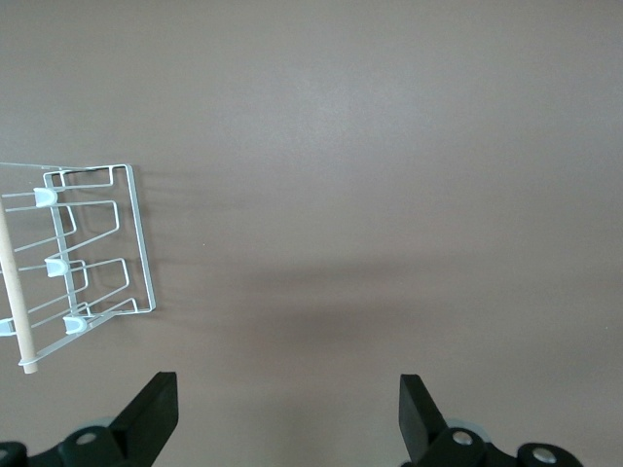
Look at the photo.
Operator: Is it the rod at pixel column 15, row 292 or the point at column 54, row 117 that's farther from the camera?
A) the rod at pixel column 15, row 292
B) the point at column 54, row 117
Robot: B) the point at column 54, row 117
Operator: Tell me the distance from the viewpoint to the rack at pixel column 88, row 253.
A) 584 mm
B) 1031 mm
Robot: A) 584 mm
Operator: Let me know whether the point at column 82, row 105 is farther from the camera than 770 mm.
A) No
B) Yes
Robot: A) No
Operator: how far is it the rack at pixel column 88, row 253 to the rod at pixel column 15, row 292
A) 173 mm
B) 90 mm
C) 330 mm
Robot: A) 173 mm
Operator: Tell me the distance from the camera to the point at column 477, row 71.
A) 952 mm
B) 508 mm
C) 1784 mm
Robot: B) 508 mm
